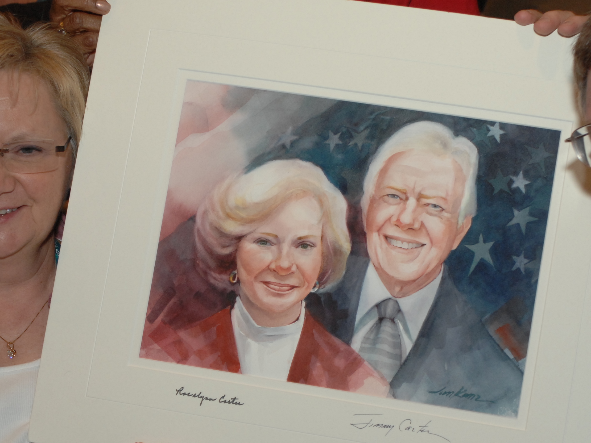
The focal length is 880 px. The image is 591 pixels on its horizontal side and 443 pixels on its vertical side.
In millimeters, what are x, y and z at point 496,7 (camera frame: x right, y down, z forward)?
(1216, -1292, 5337)

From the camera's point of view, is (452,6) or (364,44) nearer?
(364,44)

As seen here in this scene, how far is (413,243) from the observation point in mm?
1659

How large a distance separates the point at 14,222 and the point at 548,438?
1.20m

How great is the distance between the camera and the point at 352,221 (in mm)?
1678

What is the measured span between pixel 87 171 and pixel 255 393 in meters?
0.55

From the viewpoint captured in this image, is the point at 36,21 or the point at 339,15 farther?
the point at 36,21

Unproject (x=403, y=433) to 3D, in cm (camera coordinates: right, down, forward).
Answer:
(20, 39, 159)

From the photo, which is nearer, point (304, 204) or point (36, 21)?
point (304, 204)

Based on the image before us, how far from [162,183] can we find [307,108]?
0.32 metres

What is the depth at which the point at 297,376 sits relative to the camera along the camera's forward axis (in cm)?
164

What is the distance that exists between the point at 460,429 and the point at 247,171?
2.07 ft

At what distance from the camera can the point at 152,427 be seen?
1681mm

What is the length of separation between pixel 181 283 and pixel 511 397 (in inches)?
25.9

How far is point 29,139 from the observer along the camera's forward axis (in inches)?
75.6

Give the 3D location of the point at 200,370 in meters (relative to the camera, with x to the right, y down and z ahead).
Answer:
(-0.18, 0.28, 1.67)

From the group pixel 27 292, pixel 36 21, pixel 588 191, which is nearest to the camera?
pixel 588 191

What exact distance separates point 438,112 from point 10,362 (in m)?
1.11

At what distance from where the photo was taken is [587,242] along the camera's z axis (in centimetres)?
159

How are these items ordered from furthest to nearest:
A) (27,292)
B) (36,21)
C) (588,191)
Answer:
(36,21), (27,292), (588,191)

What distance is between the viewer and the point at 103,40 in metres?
1.79

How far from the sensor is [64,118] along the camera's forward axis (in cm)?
196

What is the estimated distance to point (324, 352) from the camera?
5.41 feet
